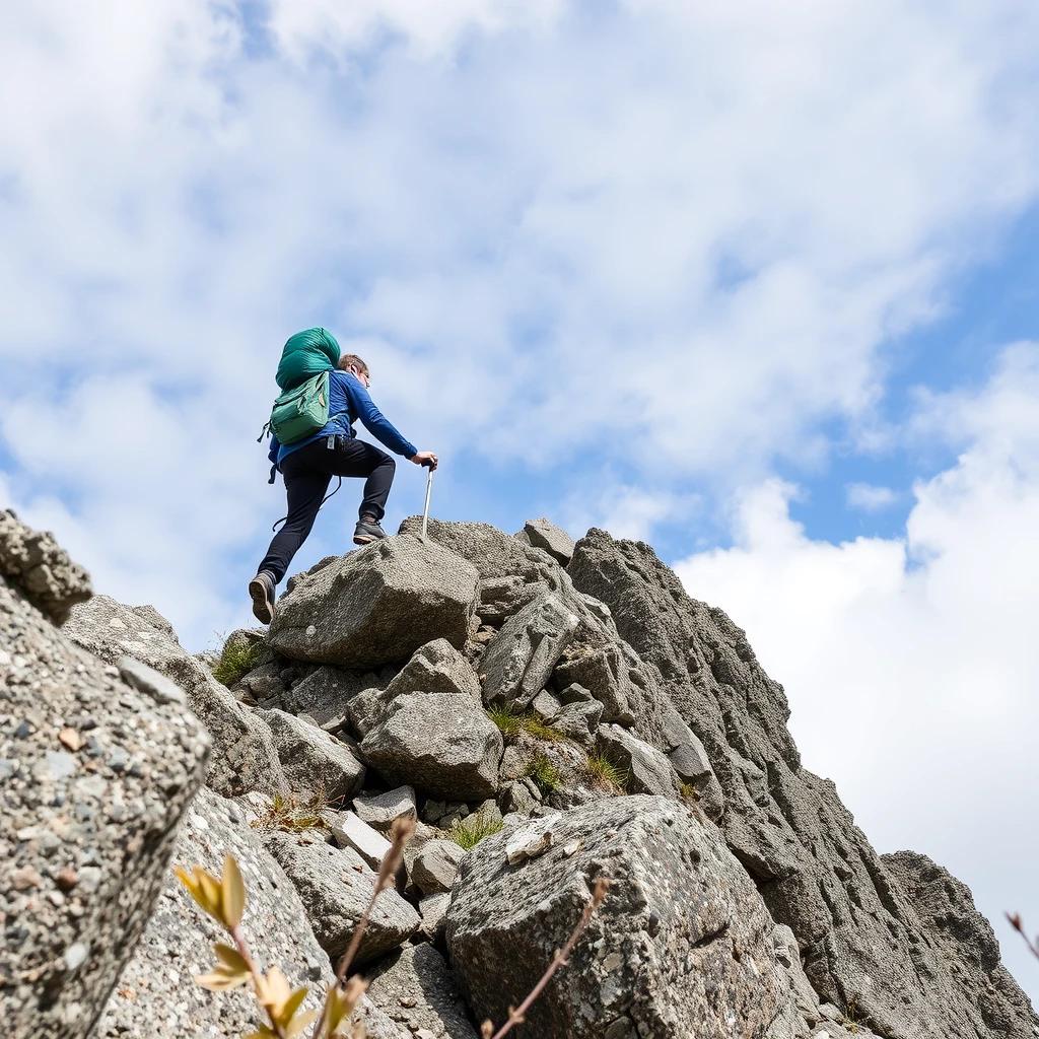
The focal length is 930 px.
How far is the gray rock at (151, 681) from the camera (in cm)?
308.6
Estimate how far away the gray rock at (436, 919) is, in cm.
673.8
